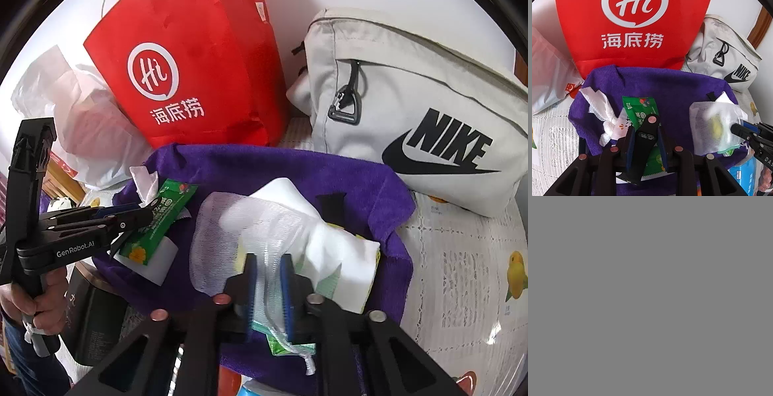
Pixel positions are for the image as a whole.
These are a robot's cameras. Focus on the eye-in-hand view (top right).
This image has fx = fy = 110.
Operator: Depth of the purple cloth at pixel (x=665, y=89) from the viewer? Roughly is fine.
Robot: Approximately 21 centimetres.
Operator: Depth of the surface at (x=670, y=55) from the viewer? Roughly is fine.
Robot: Approximately 19 centimetres.
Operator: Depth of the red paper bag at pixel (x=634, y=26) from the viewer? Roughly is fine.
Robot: Approximately 12 centimetres.
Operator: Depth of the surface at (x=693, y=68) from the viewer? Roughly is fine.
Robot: Approximately 26 centimetres.
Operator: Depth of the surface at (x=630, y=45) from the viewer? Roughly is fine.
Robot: Approximately 15 centimetres.
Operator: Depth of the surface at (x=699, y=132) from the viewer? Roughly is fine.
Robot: Approximately 15 centimetres.
